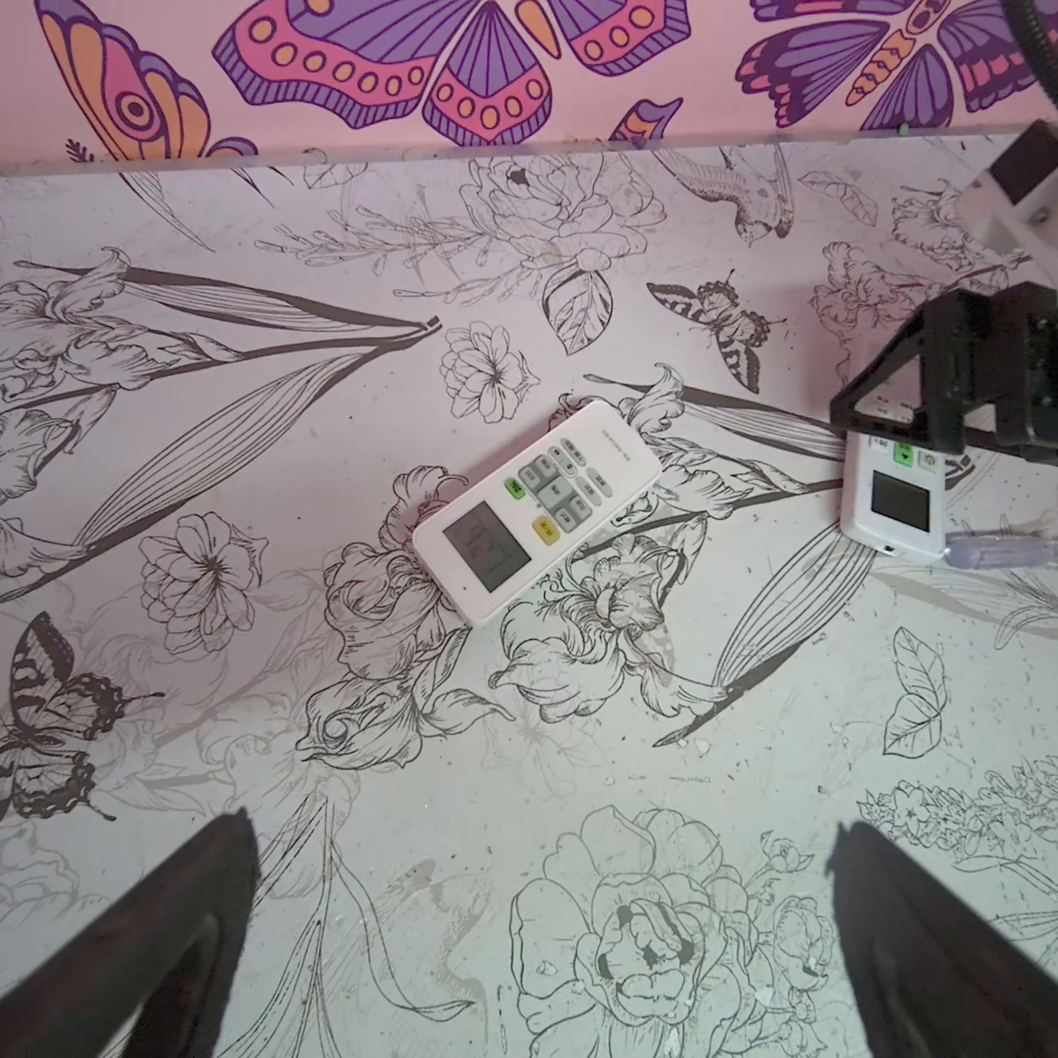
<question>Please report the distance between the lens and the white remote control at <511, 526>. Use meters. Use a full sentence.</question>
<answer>The camera sees the white remote control at <511, 526> at a depth of 0.291 meters.</answer>
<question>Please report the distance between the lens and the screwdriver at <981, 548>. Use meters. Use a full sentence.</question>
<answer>The camera sees the screwdriver at <981, 548> at a depth of 0.335 meters.</answer>
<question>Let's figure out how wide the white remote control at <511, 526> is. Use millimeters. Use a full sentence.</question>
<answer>Measured across, the white remote control at <511, 526> comes to 53 millimeters.</answer>
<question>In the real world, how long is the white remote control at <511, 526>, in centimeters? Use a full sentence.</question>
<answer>The real-world length of the white remote control at <511, 526> comes to approximately 13.1 centimeters.</answer>
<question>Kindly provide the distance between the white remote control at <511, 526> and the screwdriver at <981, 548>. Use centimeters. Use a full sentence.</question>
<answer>The segment joining the white remote control at <511, 526> and the screwdriver at <981, 548> has a length of 26.8 centimeters.</answer>
